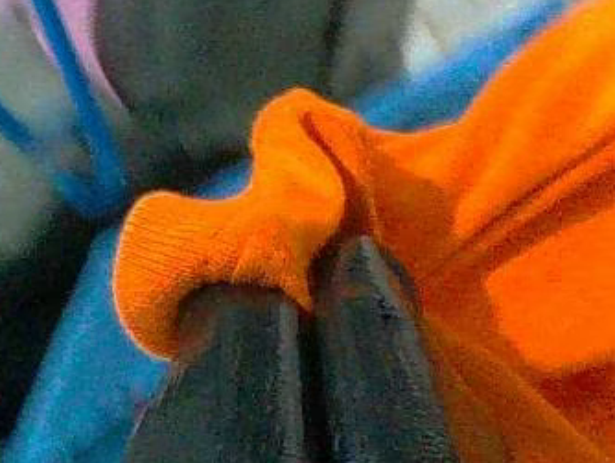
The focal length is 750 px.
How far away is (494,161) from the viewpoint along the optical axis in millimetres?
116

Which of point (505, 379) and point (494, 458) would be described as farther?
point (505, 379)

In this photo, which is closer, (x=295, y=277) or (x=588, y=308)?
(x=295, y=277)

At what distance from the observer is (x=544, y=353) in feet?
0.387

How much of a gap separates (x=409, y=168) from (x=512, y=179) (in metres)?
0.015

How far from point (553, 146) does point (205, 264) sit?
6.1 centimetres

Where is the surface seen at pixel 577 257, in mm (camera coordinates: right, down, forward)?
(42, 4, 120)

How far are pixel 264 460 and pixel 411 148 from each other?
6.7cm

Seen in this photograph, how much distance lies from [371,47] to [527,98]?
1025mm

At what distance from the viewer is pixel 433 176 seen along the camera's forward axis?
0.377 ft

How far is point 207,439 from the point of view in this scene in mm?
61

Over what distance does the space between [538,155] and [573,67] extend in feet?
0.054

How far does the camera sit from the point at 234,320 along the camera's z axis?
0.073 metres

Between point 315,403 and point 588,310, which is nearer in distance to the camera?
point 315,403

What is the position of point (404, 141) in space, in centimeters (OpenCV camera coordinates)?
(1.5, -1.4, 11.7)

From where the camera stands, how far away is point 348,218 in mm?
99

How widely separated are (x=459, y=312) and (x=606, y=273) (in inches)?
0.95

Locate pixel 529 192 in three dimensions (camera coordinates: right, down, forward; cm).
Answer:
(3.3, -0.6, 11.5)

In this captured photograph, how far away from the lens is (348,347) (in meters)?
0.071

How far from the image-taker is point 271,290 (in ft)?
0.262

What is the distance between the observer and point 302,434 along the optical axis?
6.3 centimetres
